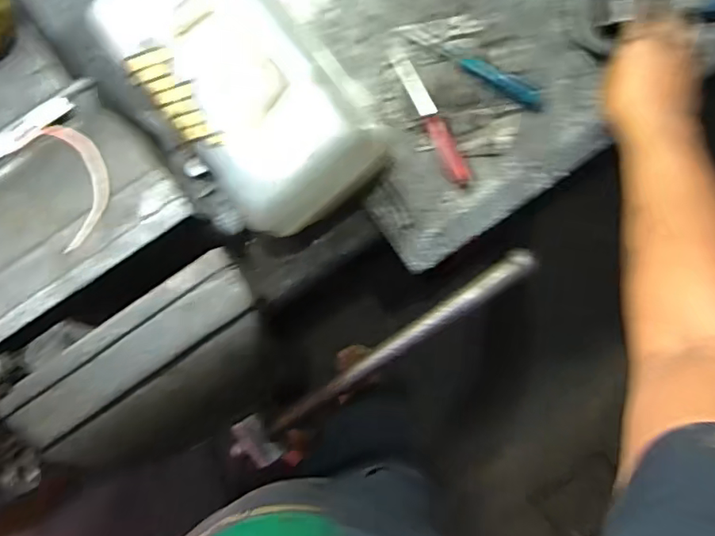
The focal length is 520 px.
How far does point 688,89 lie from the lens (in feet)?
1.62

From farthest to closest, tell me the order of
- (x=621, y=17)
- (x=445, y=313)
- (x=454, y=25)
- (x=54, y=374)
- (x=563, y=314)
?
1. (x=563, y=314)
2. (x=454, y=25)
3. (x=621, y=17)
4. (x=445, y=313)
5. (x=54, y=374)

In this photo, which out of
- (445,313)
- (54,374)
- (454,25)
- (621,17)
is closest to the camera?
(54,374)

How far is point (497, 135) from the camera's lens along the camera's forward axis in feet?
2.07

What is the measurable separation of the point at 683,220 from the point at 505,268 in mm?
148

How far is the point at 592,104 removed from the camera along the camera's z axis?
62.7 centimetres

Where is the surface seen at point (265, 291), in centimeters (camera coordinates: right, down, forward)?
(-11.0, 2.9, 63.4)

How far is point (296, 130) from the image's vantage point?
1.490 feet

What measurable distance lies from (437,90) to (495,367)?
3.277ft

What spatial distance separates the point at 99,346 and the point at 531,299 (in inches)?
47.37

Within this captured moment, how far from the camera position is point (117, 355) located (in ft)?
1.25

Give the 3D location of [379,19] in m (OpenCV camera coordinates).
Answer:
(0.028, -0.305, 0.644)

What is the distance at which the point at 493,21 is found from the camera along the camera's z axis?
0.64m

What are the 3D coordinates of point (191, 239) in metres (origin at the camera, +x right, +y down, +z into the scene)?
(-0.194, -0.033, 0.616)

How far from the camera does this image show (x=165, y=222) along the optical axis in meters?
0.39

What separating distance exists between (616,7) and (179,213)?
0.53 meters

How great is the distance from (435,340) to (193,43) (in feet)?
3.66

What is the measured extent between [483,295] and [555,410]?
1084 millimetres

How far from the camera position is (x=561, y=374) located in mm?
1361

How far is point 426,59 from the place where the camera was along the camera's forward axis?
62.8cm

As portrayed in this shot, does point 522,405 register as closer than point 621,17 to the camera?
No

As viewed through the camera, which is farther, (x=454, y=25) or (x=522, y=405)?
(x=522, y=405)

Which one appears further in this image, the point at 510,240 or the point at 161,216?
the point at 510,240
